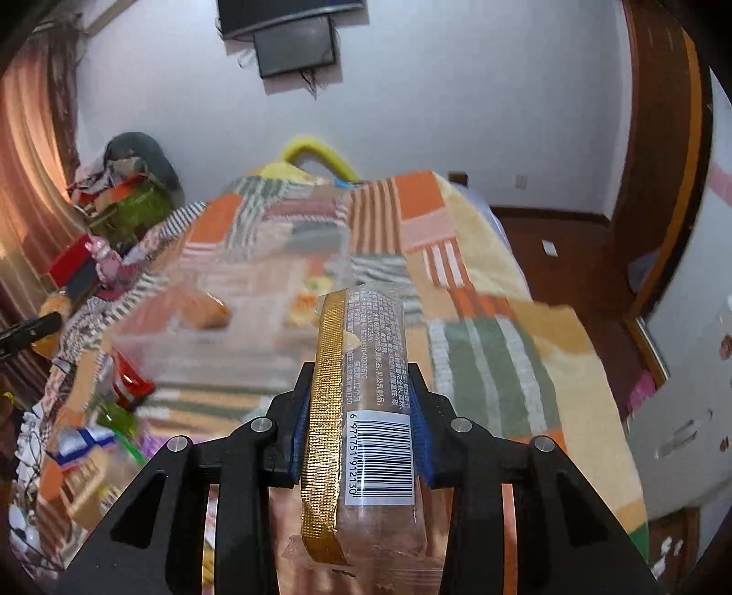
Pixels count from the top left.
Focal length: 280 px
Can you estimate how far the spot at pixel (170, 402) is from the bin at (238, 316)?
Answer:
13.6cm
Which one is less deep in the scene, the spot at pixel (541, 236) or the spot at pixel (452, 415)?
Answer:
the spot at pixel (452, 415)
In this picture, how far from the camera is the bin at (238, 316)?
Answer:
32.8cm
